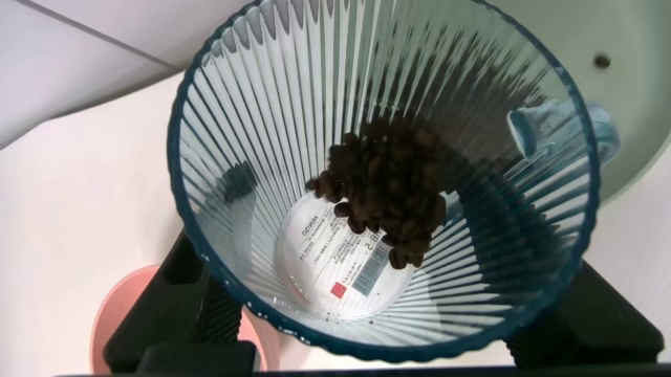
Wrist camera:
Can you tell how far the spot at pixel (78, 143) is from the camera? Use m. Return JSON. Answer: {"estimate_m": 0.355}
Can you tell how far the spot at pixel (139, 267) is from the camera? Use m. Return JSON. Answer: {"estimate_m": 0.335}
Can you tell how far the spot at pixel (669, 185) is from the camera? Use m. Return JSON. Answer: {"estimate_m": 0.223}
